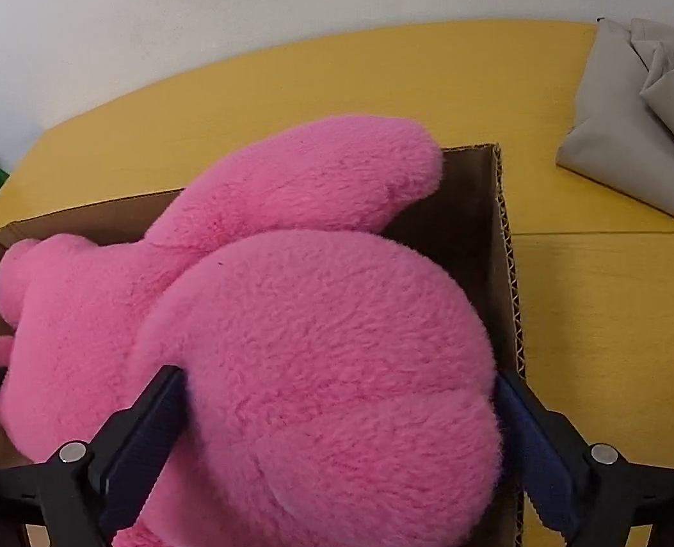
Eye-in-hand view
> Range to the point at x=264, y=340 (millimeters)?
102
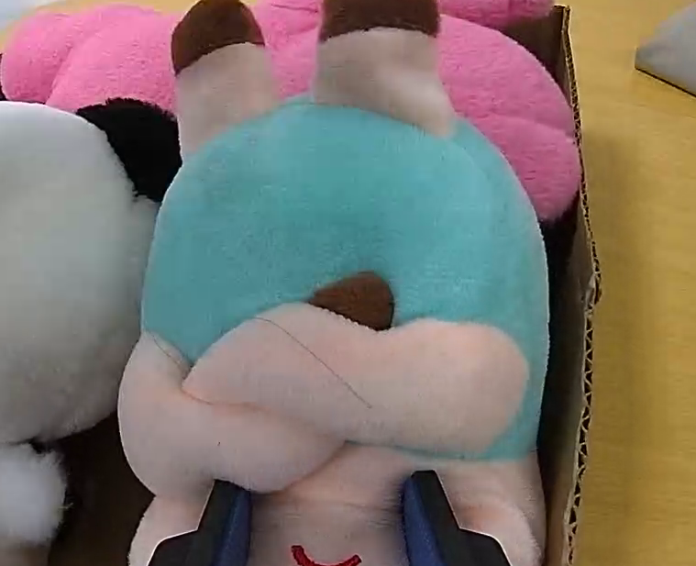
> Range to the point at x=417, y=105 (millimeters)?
117
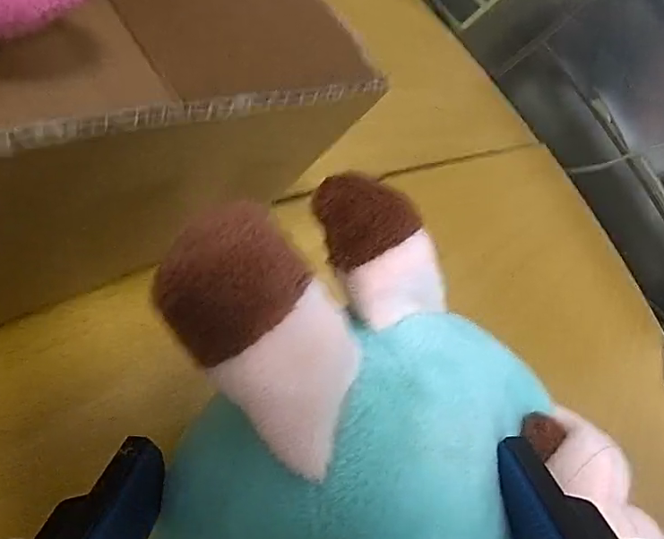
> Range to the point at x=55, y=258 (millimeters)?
122
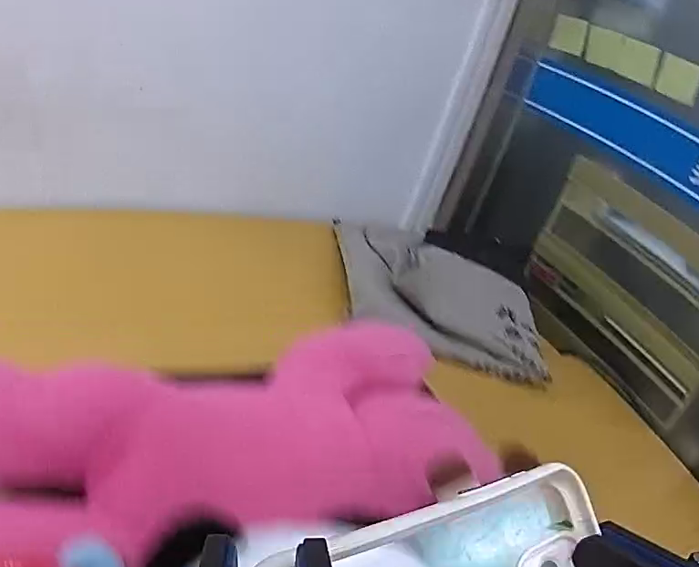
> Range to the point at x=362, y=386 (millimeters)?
359
